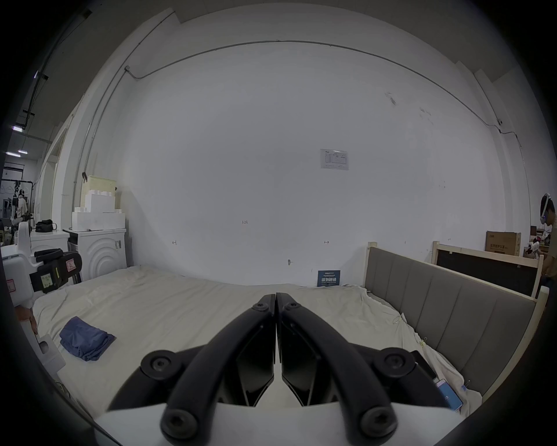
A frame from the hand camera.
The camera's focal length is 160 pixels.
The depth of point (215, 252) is 121.1 centimetres.
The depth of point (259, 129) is 118.8 centimetres.
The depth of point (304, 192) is 118.0 centimetres.
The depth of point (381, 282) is 82.8 centimetres.
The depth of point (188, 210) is 122.0 centimetres.
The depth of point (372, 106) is 112.9 centimetres.
